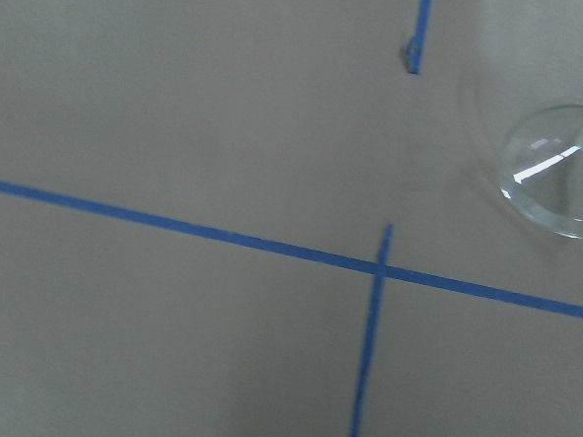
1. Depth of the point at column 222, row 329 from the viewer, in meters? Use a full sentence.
In this image, the depth of the point at column 222, row 329 is roughly 0.405 meters.
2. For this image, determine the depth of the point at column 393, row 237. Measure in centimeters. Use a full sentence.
Looking through the camera, the point at column 393, row 237 is about 39.3 centimeters away.
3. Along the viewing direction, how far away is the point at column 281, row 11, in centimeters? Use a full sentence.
The distance from the camera to the point at column 281, row 11 is 42.0 centimeters.
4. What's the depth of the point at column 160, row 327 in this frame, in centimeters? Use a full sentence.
The point at column 160, row 327 sits 41.1 centimeters from the camera.
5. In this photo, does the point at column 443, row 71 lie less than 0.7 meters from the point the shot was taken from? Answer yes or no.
Yes.
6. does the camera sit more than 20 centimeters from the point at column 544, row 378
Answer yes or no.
Yes.
